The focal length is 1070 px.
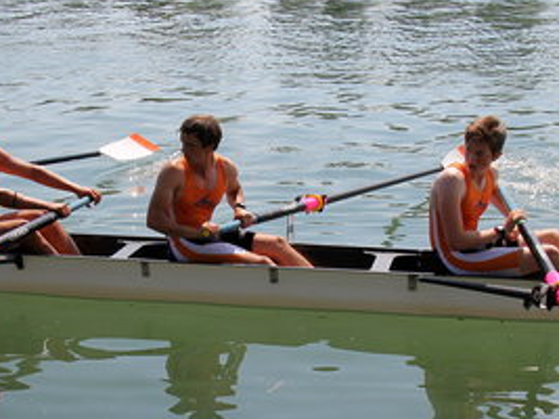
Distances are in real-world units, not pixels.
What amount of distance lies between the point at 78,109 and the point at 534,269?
11.2 metres

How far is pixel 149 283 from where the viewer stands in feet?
30.1

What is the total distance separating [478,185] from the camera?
8.47 meters

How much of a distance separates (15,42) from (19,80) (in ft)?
15.9

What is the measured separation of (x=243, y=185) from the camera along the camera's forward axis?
1356cm

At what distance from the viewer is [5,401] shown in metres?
7.72

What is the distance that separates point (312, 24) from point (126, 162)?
44.1 ft

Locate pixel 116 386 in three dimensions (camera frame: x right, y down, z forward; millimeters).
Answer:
(-1228, 1331, 7922)

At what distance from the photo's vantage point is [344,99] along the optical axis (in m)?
18.6

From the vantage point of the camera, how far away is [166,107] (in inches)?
720

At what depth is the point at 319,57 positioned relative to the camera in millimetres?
22793

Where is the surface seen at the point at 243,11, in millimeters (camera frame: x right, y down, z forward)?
(-997, -5477, 30141)

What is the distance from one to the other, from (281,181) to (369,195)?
1.22 meters

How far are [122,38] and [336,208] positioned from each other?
47.1 ft

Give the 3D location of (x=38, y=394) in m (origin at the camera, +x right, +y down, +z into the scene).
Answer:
(-1.79, 1.38, 7.81)

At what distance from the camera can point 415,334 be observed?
8.80m

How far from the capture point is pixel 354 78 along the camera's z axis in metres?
20.4

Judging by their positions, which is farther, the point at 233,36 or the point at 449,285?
the point at 233,36

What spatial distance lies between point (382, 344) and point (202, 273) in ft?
5.35
